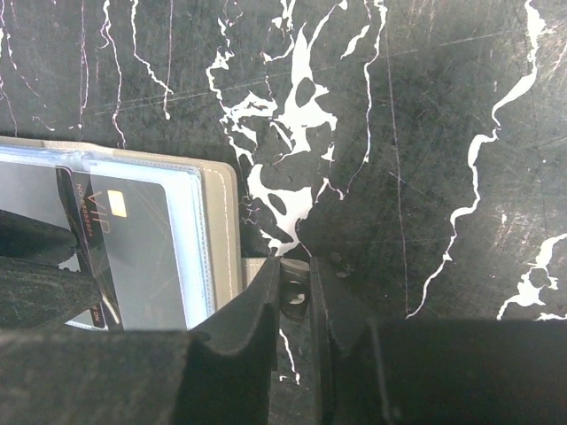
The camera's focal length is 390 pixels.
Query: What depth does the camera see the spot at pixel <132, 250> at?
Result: 168 millimeters
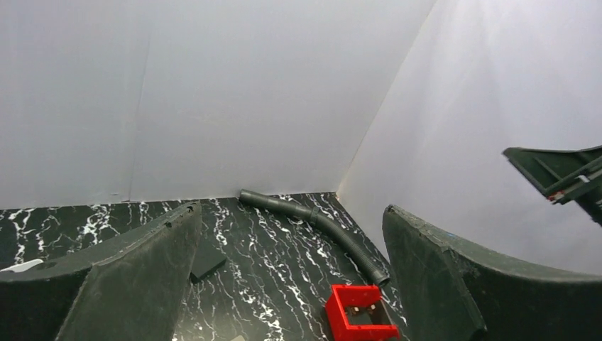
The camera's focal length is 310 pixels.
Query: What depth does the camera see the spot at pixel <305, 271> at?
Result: 893 millimeters
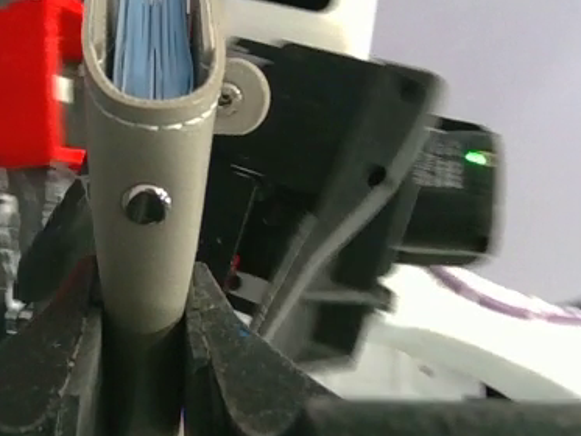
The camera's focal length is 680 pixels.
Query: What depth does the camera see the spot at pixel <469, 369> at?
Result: 450 millimeters
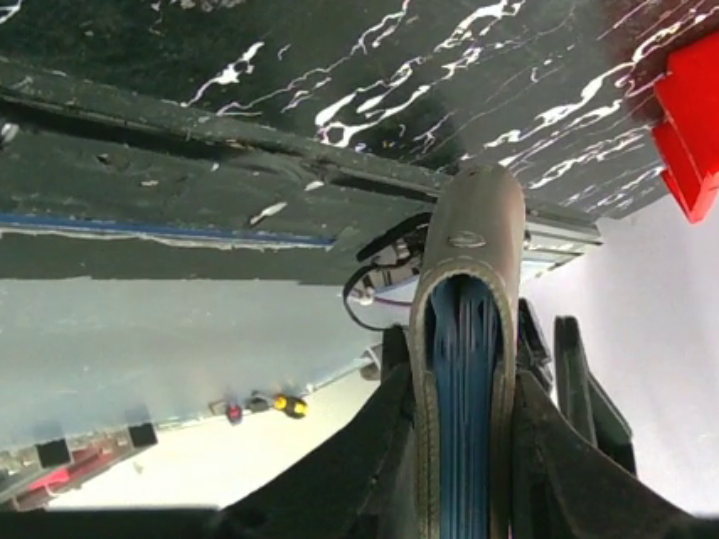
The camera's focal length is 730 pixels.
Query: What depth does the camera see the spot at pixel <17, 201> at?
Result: 335 millimeters
